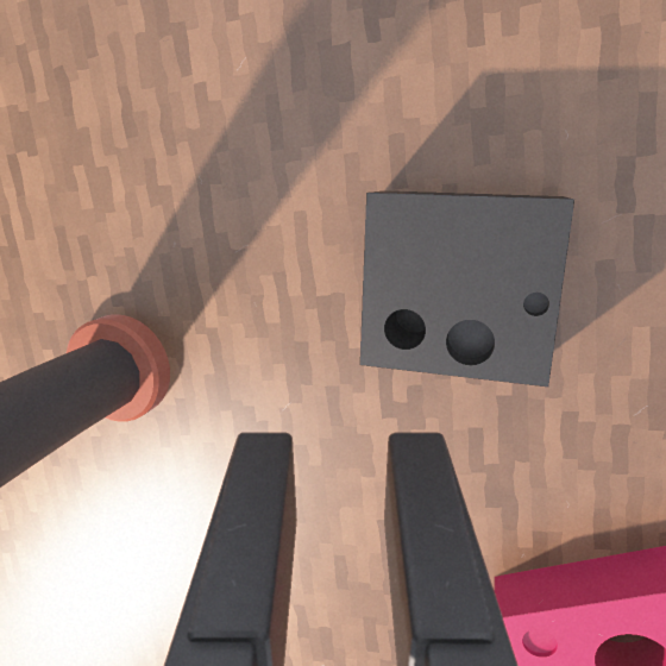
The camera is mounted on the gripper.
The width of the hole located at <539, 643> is 0.023 meters.
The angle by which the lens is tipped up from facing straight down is 22°.
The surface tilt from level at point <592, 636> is 0°.
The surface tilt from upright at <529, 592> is 0°.
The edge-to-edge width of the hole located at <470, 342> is 0.029 meters.
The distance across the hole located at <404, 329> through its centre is 0.026 meters.
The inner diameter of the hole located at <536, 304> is 0.014 meters.
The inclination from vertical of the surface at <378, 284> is 90°.
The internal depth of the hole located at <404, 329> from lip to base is 0.043 meters.
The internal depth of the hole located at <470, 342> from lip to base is 0.015 meters.
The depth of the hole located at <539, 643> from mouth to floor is 0.004 meters.
